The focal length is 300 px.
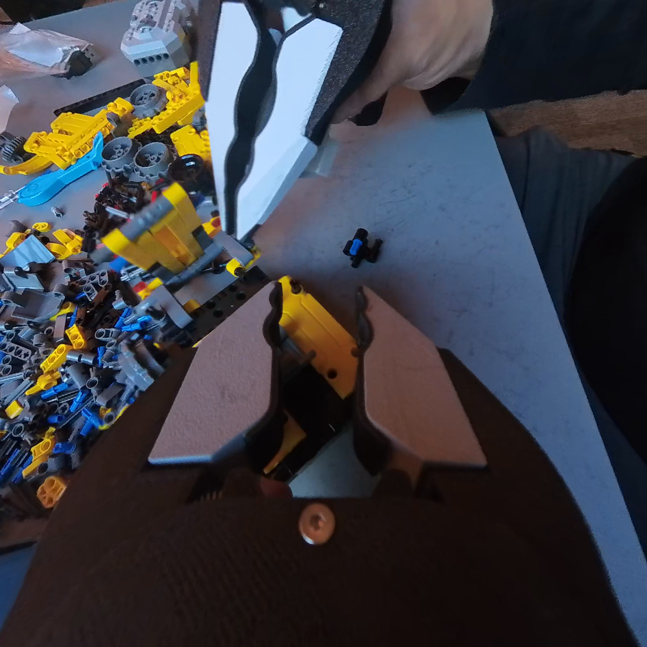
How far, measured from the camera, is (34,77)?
0.327 m

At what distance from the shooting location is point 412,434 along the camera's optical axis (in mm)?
69

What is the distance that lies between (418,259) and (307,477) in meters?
0.146

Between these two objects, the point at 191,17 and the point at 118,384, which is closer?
the point at 118,384

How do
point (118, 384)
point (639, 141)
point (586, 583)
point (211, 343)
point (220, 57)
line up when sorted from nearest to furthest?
point (586, 583), point (211, 343), point (220, 57), point (118, 384), point (639, 141)

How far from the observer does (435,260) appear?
0.193 meters

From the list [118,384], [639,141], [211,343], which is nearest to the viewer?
[211,343]

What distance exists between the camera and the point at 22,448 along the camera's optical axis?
18.1 centimetres

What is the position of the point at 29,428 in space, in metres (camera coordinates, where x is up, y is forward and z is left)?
(-0.063, 0.179, 0.176)

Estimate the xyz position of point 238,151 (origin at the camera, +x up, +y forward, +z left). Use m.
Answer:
(0.089, 0.151, 0.044)

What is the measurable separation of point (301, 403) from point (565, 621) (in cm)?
10.9

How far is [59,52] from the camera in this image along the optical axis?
13.03 inches

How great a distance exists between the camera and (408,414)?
7.4 cm

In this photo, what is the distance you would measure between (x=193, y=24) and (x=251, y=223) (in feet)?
1.141

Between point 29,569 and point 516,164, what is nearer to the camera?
point 29,569

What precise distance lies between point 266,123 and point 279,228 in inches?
3.47

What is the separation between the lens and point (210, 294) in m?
0.207

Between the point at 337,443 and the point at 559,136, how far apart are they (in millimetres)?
1402

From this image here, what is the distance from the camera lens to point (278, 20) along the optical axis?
5.55 inches

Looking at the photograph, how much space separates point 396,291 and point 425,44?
128mm

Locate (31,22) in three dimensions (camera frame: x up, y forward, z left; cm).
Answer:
(44.2, 42.0, 42.9)

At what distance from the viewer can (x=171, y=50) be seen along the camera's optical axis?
28.9cm
